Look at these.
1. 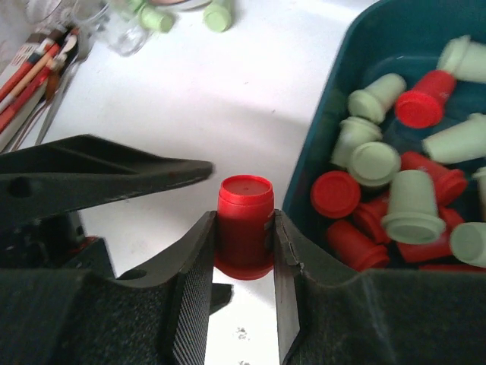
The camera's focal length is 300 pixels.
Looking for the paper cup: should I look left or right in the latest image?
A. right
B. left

A.

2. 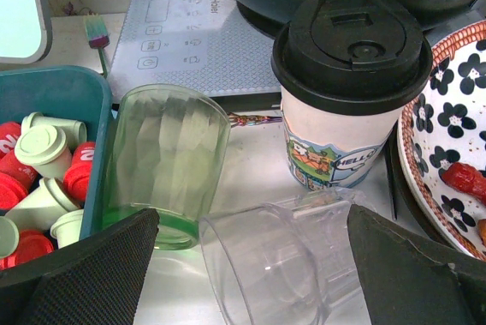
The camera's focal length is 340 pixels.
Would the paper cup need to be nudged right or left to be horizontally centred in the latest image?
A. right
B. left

A.

